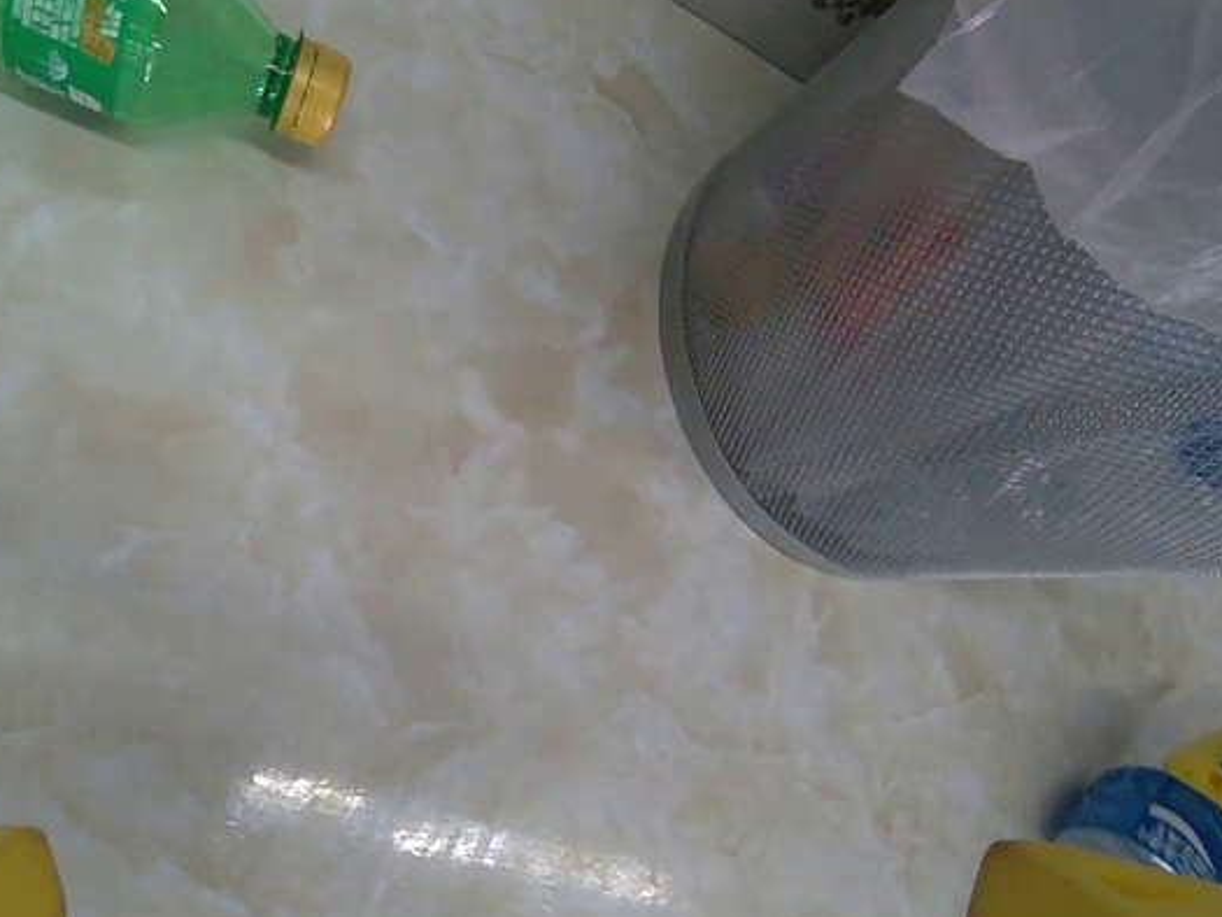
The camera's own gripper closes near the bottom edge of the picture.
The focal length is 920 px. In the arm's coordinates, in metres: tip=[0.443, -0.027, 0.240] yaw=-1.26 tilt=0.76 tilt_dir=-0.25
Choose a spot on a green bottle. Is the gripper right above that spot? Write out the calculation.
Green bottle: pixel (159, 52)
Going straight down, the gripper lands at: (199, 757)
Gap right in the image ≈ -0.032 m
Gap up in the image ≈ 0.202 m
Image right, in the arm's axes = (cos(yaw), sin(yaw)) = (cos(-1.26), sin(-1.26)) = (0.306, -0.952)
Image up, in the arm's axes = (-sin(yaw), cos(yaw)) = (0.952, 0.306)
Move = gap right × image right + gap up × image up = -0.032 × (0.306, -0.952) + 0.202 × (0.952, 0.306) = (0.183, 0.092) m
New position = tip + move = (0.443, -0.027) + (0.183, 0.092) = (0.626, 0.065) m
Distance to move = √(0.183² + 0.092²) = 0.205 m
Lined up (within 0.02 m)? 0.205 ≥ 0.02, so no
